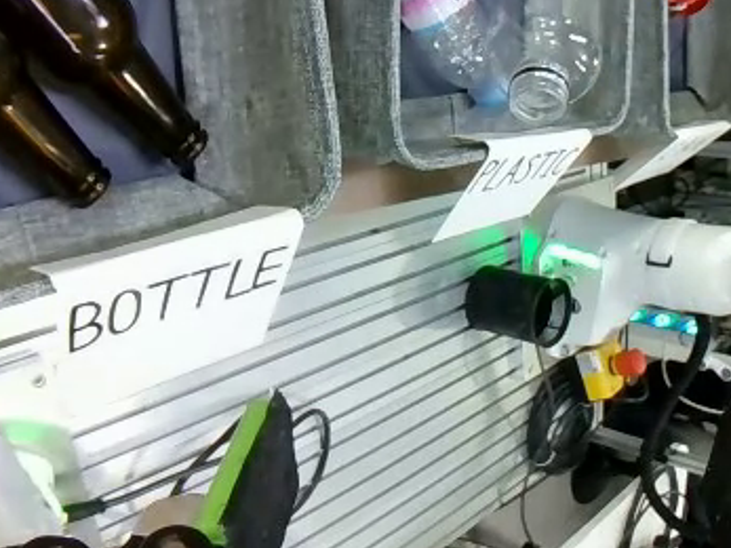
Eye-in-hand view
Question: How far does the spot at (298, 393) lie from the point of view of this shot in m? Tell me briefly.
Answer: That's 0.739 meters.

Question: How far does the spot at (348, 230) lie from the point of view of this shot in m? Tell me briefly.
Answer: That's 0.751 meters.

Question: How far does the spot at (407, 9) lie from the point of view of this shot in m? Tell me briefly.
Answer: That's 0.517 meters.

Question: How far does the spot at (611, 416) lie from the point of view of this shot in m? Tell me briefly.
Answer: That's 1.191 meters.

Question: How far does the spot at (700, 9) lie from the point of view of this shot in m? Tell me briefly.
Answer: That's 0.801 meters.

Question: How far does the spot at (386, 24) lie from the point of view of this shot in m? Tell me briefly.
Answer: That's 0.425 meters.

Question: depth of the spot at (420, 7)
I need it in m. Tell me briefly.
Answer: Around 0.513 meters.

